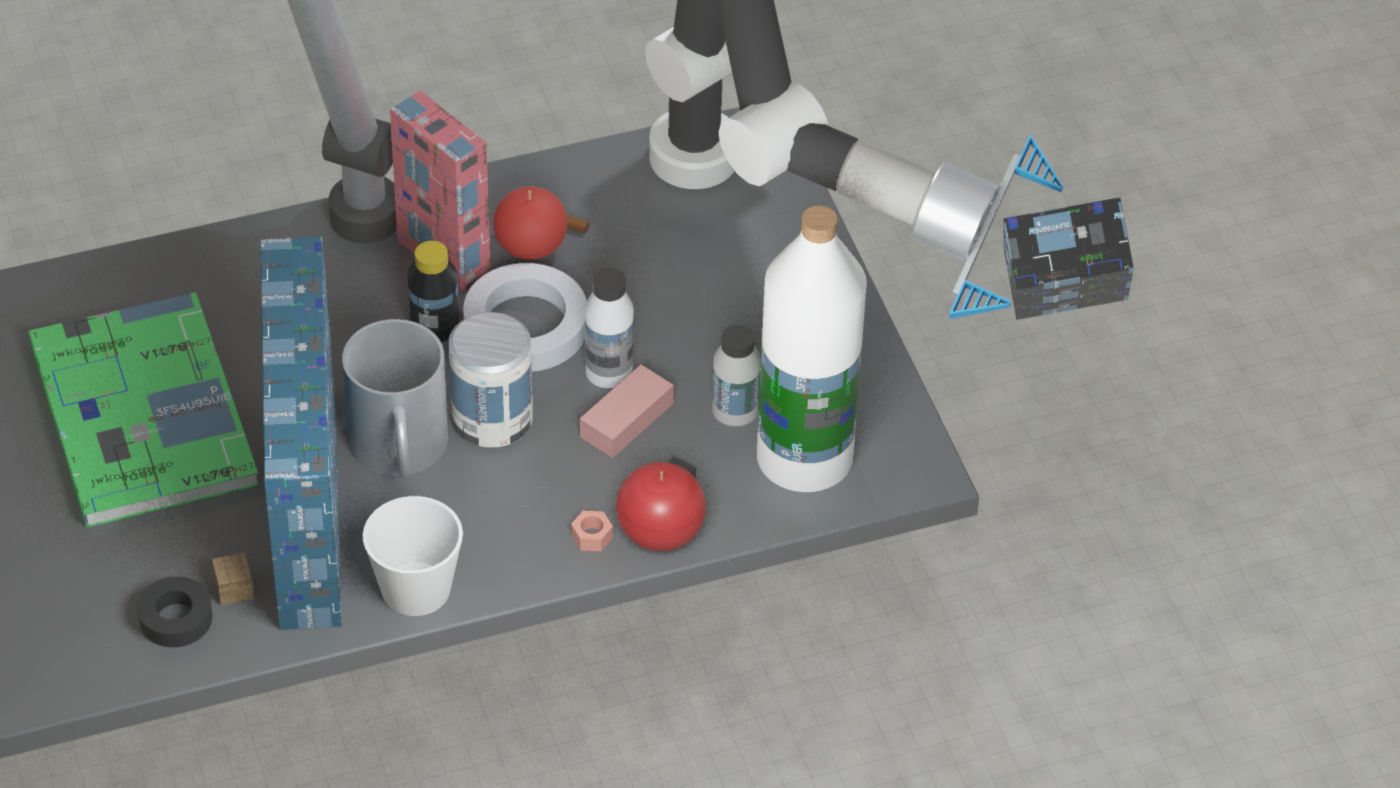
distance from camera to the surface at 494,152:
15ft
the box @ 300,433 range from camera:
10ft
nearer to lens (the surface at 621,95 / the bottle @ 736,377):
The bottle @ 736,377
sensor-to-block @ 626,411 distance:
11ft
